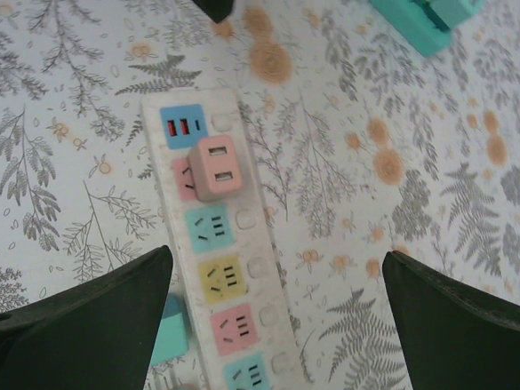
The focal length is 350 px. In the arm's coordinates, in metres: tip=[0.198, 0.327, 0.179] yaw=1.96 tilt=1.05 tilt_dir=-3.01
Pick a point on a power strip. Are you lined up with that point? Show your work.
Power strip: pixel (220, 243)
Spot straight below the gripper: (207, 257)
Error right in the picture ~ 0.010 m
Error up in the picture ~ 0.011 m
Picture right, in the arm's axes = (cos(yaw), sin(yaw)) = (cos(1.96), sin(1.96)) = (-0.379, 0.925)
Picture up, in the arm's axes = (-sin(yaw), cos(yaw)) = (-0.925, -0.379)
Move = error right * picture right + error up * picture up = 0.010 * (-0.379, 0.925) + 0.011 * (-0.925, -0.379) = (-0.014, 0.005) m
New position = tip + move = (0.198, 0.327) + (-0.014, 0.005) = (0.184, 0.332) m
Length of the move = sqrt((-0.014)**2 + 0.005**2) = 0.015 m
Lined up (within 0.02 m)? 0.015 < 0.02, so yes
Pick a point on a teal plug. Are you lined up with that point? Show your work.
Teal plug: pixel (171, 344)
Spot straight below the gripper: (207, 257)
Error right in the picture ~ -0.025 m
Error up in the picture ~ -0.066 m
Picture right, in the arm's axes = (cos(yaw), sin(yaw)) = (cos(1.96), sin(1.96)) = (-0.379, 0.925)
Picture up, in the arm's axes = (-sin(yaw), cos(yaw)) = (-0.925, -0.379)
Move = error right * picture right + error up * picture up = -0.025 * (-0.379, 0.925) + (-0.066) * (-0.925, -0.379) = (0.071, 0.002) m
New position = tip + move = (0.198, 0.327) + (0.071, 0.002) = (0.269, 0.329) m
Length of the move = sqrt(0.071**2 + 0.002**2) = 0.071 m
Lined up (within 0.02 m)? 0.071 >= 0.02, so no
